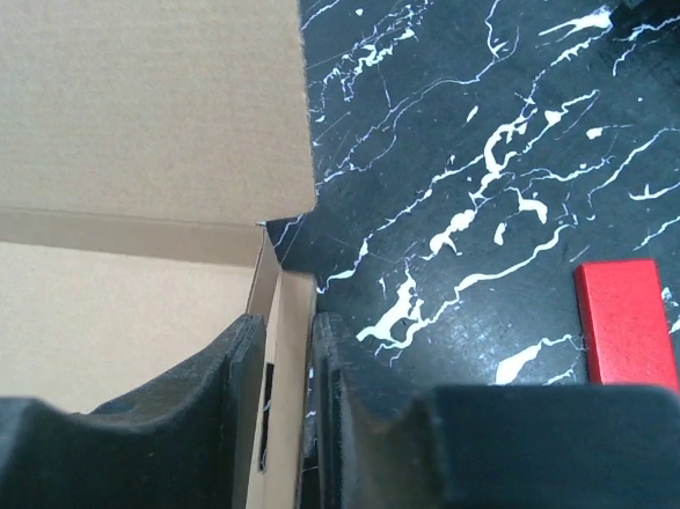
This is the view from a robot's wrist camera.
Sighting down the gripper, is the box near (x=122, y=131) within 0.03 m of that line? No.
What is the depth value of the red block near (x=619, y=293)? 0.190 m.
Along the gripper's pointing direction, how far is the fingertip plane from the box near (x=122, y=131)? 0.048 m.
